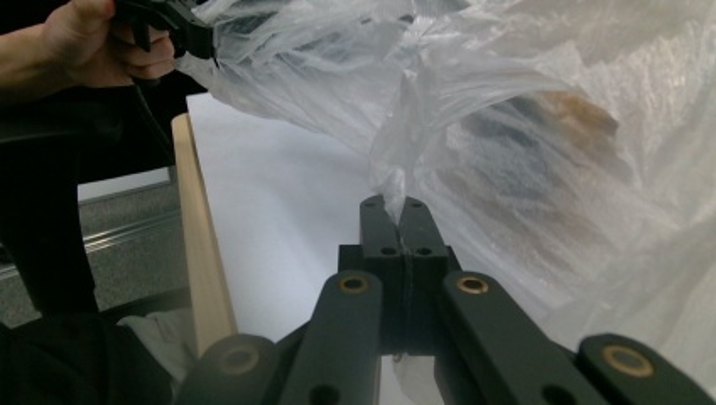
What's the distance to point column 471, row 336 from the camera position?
That's 5.7cm.

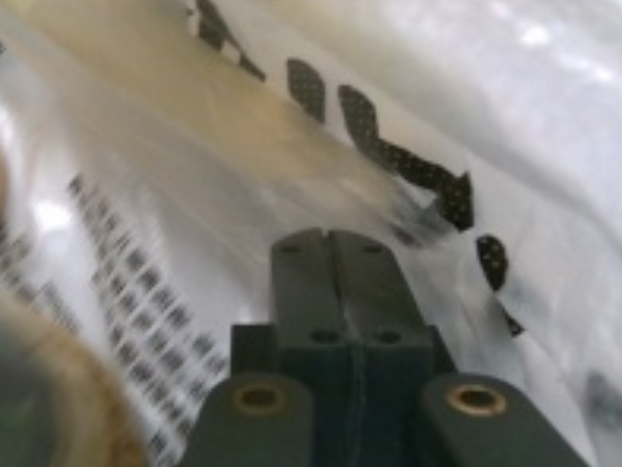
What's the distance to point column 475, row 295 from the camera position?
That's 13.7cm.

